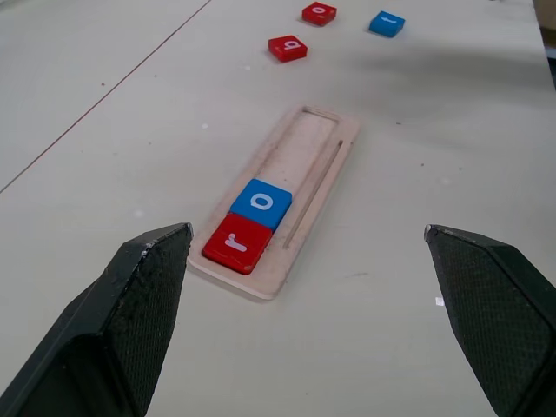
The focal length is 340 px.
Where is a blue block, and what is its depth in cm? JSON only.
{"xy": [263, 203], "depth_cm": 21.2}
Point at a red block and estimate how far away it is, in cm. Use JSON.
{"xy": [287, 48], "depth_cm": 31.4}
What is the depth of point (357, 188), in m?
0.226
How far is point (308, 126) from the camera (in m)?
0.259
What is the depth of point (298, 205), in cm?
21.6
